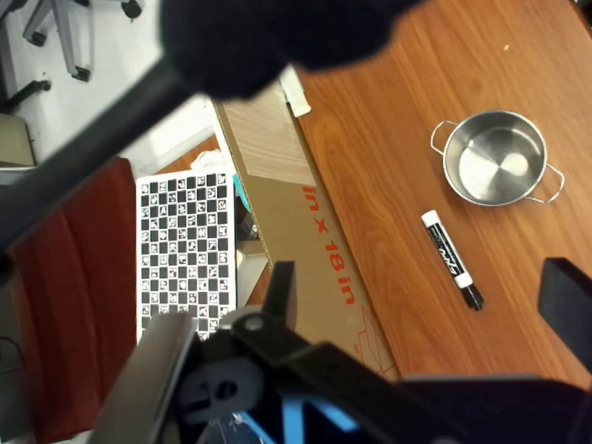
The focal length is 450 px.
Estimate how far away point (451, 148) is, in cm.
49.5
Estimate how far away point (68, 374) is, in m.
1.979
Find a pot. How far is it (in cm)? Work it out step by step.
Position in the image: (494, 159)
Opposite edges: (494, 111), (500, 205)
Apparent size = √((500 − 494)² + (205 − 111)²) = 94 px
Physical size ≈ 10.3 cm
Depth = focal length × physical size ÷ apparent size = 450 × 10.3 ÷ 94 = 49.3 cm
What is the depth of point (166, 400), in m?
0.084
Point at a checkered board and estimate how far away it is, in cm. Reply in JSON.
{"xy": [187, 246], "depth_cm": 71.9}
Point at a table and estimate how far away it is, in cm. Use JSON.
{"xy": [536, 243], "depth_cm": 49.1}
